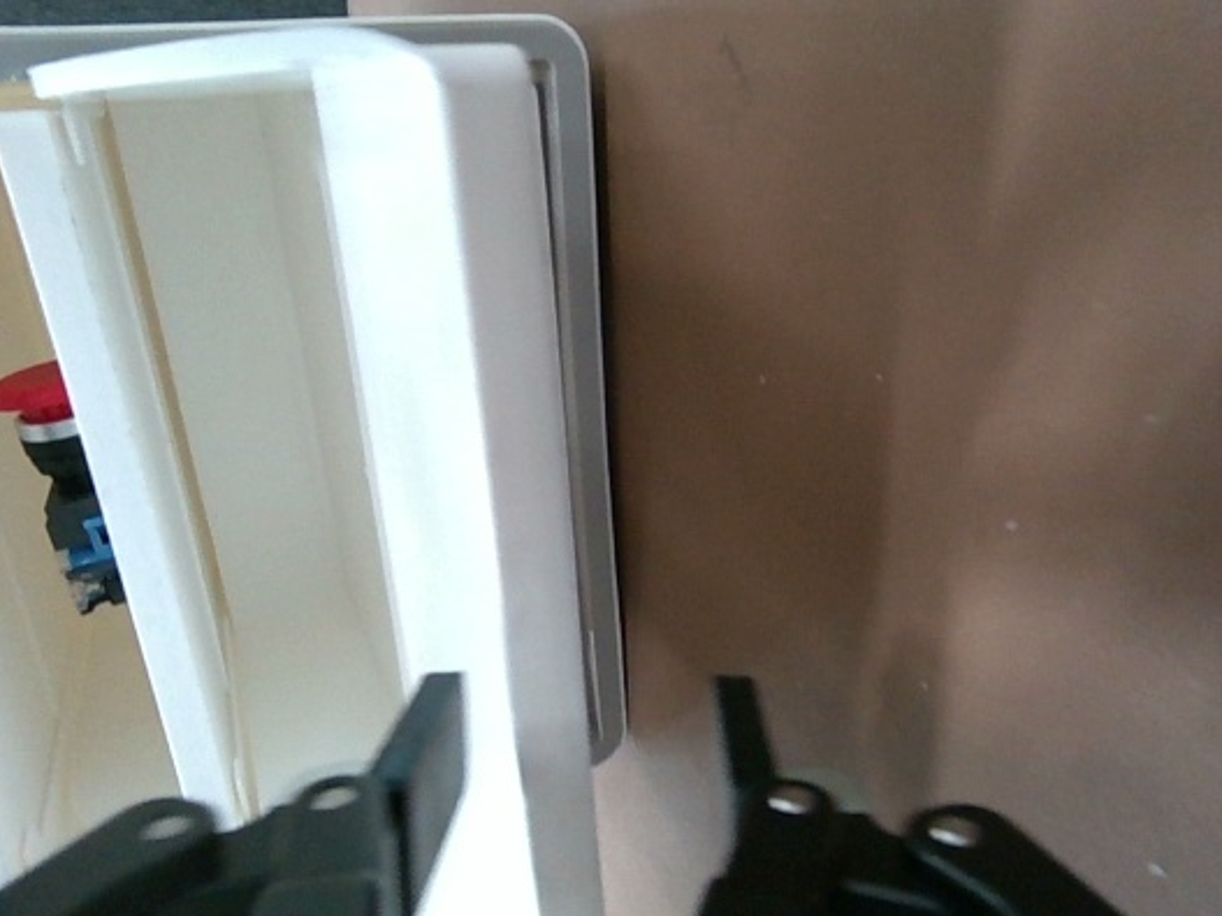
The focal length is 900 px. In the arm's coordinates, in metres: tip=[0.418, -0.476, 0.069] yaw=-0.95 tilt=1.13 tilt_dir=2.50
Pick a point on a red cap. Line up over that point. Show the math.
Red cap: pixel (31, 397)
Spot straight below the gripper: (906, 639)
Error right in the image ≈ -0.187 m
Error up in the image ≈ 0.028 m
Image right, in the arm's axes = (cos(yaw), sin(yaw)) = (cos(-0.95), sin(-0.95)) = (0.582, -0.813)
Image up, in the arm's axes = (-sin(yaw), cos(yaw)) = (0.813, 0.582)
Move = error right × image right + error up × image up = -0.187 × (0.582, -0.813) + 0.028 × (0.813, 0.582) = (-0.086, 0.168) m
Target = tip + move = (0.418, -0.476) + (-0.086, 0.168) = (0.332, -0.308) m
Distance to move = √((-0.086)² + 0.168²) = 0.189 m
Lined up already (within 0.02 m)? 0.189 ≥ 0.02, so no
